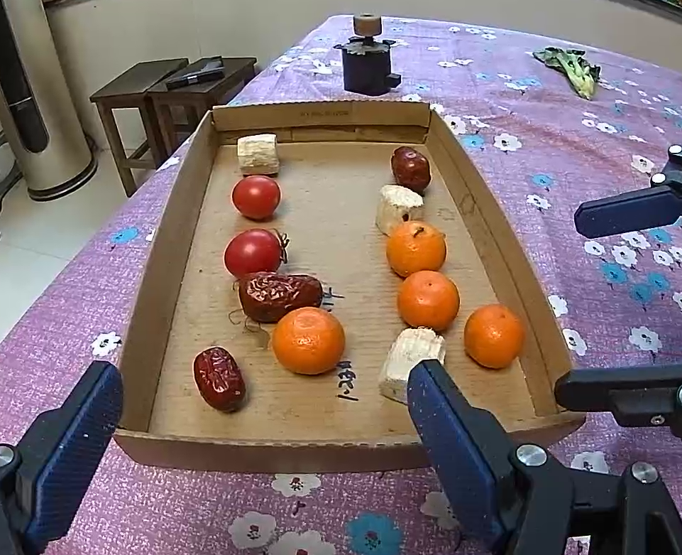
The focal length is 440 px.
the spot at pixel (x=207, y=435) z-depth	188mm
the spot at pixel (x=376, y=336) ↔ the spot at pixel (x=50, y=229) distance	1790mm
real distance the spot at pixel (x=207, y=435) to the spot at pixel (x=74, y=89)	2166mm
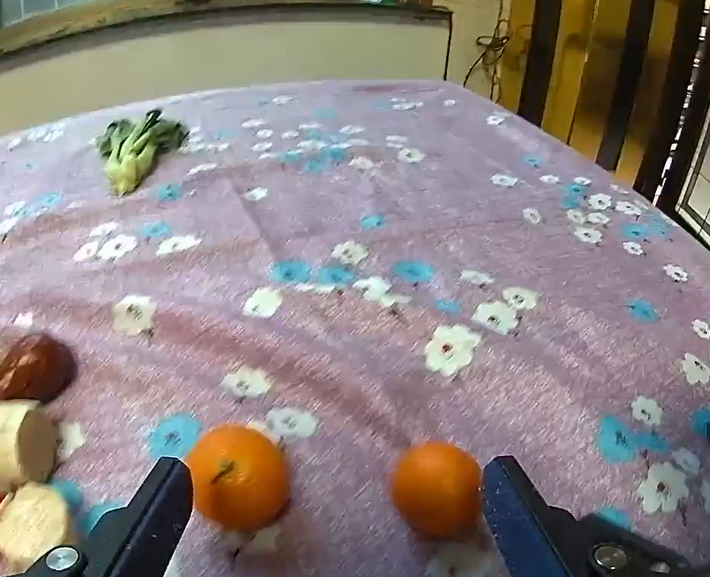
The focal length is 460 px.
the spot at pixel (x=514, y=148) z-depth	318mm
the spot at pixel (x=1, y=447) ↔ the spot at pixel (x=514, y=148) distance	354mm
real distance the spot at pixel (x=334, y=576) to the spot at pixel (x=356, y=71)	1321mm
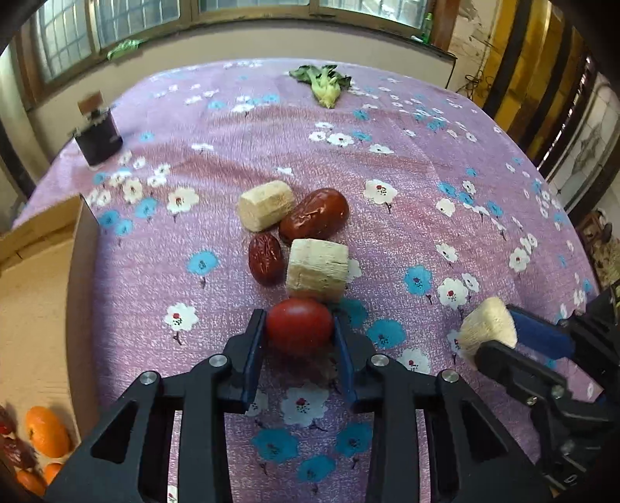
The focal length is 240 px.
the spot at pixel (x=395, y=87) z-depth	370mm
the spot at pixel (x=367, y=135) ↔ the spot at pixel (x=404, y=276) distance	173mm
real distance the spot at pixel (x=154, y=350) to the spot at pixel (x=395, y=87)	548mm
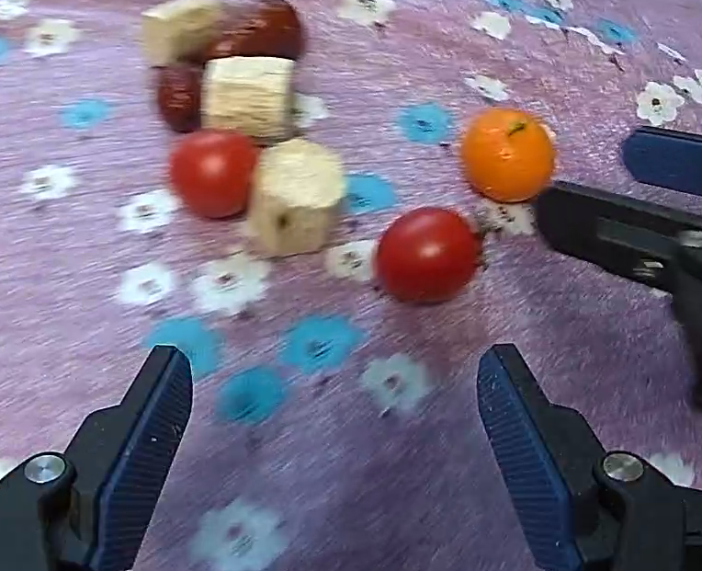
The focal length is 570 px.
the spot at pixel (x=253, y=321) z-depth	175mm
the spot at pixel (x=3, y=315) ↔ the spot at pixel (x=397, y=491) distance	136mm
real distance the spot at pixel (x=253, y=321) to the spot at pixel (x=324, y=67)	123mm
